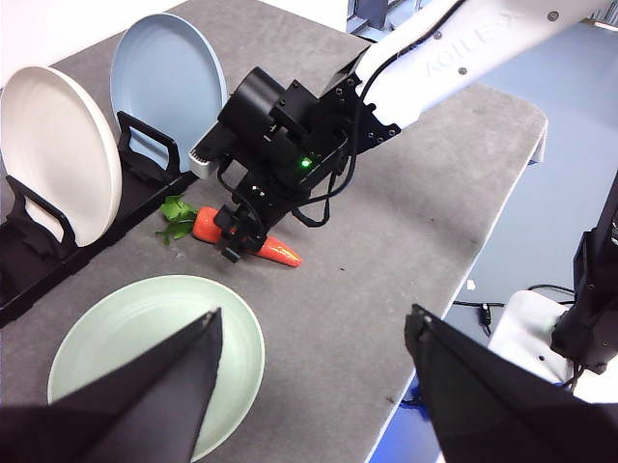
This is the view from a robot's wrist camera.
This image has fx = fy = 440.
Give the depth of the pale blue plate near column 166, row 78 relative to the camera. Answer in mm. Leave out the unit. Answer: 580
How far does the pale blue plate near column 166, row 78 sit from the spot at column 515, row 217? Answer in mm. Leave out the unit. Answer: 1424
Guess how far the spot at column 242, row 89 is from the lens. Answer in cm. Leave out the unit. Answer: 37.1
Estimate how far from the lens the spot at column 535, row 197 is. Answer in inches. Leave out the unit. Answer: 67.5
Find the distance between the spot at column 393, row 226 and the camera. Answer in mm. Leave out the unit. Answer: 589
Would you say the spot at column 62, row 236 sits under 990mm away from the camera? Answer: Yes.
